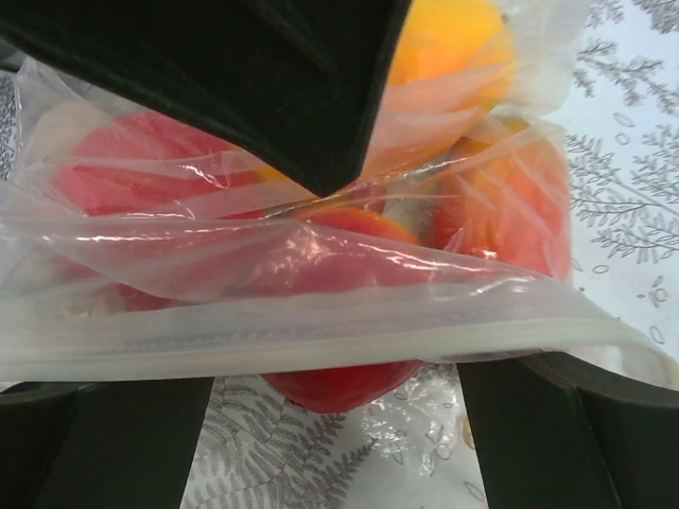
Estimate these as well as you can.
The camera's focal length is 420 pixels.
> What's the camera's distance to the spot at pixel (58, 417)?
6.4 centimeters
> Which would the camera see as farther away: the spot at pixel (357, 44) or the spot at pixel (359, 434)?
the spot at pixel (359, 434)
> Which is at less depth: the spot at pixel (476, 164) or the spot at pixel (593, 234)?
the spot at pixel (476, 164)
